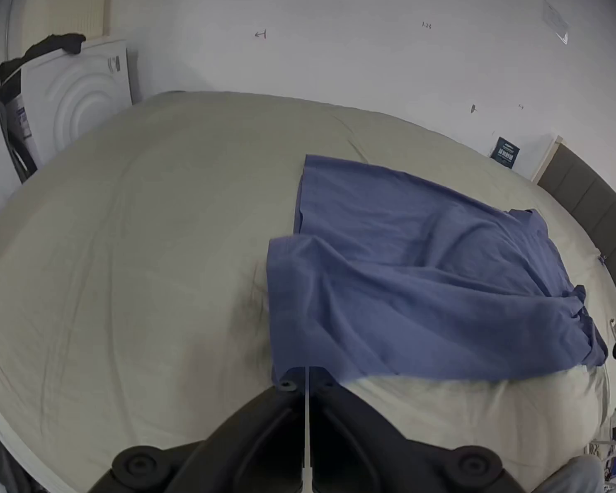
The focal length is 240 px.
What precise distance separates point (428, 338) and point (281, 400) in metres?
0.150

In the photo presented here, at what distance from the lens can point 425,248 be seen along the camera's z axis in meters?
0.272

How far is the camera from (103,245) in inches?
8.19

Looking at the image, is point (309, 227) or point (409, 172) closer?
point (309, 227)

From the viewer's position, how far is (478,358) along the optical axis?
0.528ft

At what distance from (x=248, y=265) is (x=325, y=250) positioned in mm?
75

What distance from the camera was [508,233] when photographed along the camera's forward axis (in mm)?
341

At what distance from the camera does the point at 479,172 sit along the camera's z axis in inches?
23.48

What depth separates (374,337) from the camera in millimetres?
165

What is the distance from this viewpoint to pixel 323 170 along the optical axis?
35.6 cm

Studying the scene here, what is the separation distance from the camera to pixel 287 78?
2.752 ft

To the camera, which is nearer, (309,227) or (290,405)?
(290,405)

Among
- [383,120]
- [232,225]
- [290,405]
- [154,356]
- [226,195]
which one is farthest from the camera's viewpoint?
[383,120]

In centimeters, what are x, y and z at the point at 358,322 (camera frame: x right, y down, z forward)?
(3.9, 5.8, 17.0)

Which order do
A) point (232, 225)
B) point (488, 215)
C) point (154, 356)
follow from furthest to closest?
point (488, 215)
point (232, 225)
point (154, 356)

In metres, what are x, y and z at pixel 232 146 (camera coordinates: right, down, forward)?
(-0.137, -0.184, 0.395)

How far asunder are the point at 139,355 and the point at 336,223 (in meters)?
0.245

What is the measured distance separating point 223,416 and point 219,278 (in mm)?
121

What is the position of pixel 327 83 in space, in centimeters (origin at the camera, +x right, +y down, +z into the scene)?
(8.1, -68.9, 84.8)

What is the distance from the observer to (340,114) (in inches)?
26.77

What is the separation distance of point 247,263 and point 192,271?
55 millimetres

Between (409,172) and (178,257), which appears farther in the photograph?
(409,172)

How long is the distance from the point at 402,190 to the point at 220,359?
344mm
